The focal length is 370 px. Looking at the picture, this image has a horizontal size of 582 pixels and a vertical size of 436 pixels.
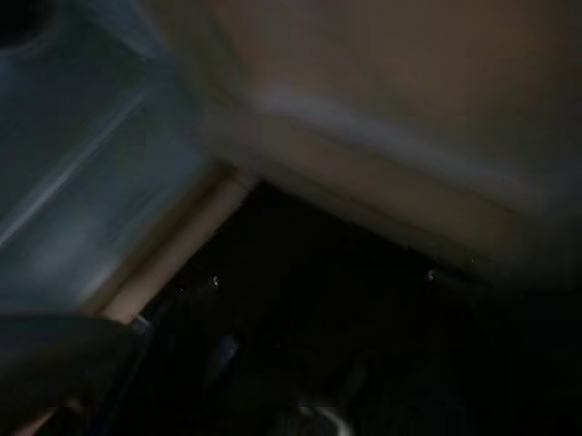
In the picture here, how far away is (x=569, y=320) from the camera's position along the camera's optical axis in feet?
0.413

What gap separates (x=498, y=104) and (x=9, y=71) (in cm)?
41.7

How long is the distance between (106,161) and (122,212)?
0.254 feet

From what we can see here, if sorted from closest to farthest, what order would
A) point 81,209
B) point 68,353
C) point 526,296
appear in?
point 526,296 → point 68,353 → point 81,209

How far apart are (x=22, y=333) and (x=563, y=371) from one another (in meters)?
0.188

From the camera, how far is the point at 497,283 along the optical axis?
0.582ft

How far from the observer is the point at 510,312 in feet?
0.256

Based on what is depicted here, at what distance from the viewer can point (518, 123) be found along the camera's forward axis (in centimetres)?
19.0

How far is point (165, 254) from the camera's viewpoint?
0.499 metres

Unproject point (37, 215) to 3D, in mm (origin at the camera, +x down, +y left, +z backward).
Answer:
(2, 259, -371)

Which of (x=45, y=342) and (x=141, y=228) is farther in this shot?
(x=141, y=228)

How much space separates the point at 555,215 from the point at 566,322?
6.6 cm

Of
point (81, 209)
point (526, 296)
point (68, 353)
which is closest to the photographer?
point (526, 296)

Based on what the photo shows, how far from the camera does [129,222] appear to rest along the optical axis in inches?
18.43

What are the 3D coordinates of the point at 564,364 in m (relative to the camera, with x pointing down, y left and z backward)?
(0.026, -0.047, -0.062)

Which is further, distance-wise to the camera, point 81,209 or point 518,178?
point 81,209

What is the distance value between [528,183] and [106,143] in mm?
380

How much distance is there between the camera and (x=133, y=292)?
495 millimetres

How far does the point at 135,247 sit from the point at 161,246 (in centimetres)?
3.3

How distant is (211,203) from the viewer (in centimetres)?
50.3

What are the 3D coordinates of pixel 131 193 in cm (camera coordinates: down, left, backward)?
(-2.4, 19.5, -44.4)

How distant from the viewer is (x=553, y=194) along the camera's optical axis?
19.9cm
